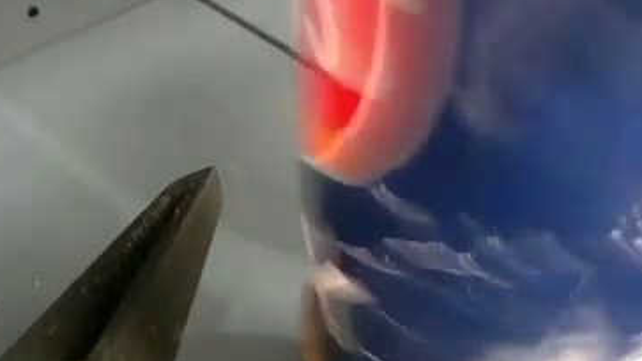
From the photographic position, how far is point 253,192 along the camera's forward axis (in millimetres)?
246

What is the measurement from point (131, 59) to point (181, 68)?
0.072 ft

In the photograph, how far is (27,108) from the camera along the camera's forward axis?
260 millimetres

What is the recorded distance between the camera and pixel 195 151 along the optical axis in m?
0.257

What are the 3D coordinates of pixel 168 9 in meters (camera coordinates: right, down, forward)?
(-0.075, -0.085, 0.312)

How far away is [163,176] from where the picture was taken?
0.808ft

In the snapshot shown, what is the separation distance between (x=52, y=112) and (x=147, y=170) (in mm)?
50

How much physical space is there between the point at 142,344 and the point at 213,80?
0.204m

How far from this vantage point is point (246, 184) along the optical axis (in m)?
0.248

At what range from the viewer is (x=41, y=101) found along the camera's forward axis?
0.263 m

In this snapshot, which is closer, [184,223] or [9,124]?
[184,223]

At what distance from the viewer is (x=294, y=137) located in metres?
0.269

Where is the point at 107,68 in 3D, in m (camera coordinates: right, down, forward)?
(-0.095, -0.050, 0.280)

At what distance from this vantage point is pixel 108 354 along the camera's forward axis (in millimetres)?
84

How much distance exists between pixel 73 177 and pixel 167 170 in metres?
0.034

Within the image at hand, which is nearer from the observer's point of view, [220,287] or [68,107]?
[220,287]

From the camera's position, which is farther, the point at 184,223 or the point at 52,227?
the point at 52,227
